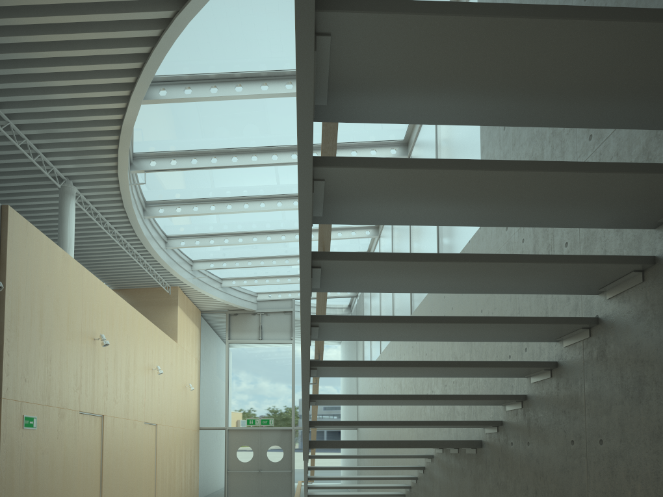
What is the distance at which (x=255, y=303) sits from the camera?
17.0 m

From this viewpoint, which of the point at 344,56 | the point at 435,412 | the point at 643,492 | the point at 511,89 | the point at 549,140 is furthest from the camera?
the point at 435,412

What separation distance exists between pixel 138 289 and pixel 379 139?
306 inches

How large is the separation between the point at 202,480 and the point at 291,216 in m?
8.55

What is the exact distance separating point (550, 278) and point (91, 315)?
7235 millimetres

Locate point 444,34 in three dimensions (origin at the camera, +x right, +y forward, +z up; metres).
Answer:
(0.31, 1.73, 0.55)

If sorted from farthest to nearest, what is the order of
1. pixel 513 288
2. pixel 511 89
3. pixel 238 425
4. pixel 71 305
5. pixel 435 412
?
pixel 238 425
pixel 71 305
pixel 435 412
pixel 513 288
pixel 511 89

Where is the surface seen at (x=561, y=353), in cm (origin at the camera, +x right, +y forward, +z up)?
(138, 329, -61)

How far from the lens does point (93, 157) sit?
785cm

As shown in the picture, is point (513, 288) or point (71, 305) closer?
point (513, 288)

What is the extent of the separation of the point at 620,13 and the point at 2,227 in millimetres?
6194

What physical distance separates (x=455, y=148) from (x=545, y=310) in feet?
10.2

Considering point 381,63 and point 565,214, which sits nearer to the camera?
point 381,63

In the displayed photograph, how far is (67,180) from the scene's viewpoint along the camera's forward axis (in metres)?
8.36

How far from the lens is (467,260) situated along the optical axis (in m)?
2.48

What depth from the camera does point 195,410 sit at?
1513 centimetres

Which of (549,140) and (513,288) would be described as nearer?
(513,288)

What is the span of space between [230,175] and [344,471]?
960 cm

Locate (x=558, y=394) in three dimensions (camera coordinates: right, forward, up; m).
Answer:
(1.38, 3.25, -0.85)

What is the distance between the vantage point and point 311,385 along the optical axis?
1621 centimetres

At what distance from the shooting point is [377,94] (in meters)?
1.96

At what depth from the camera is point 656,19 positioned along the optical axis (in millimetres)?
1691

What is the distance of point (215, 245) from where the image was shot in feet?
39.9
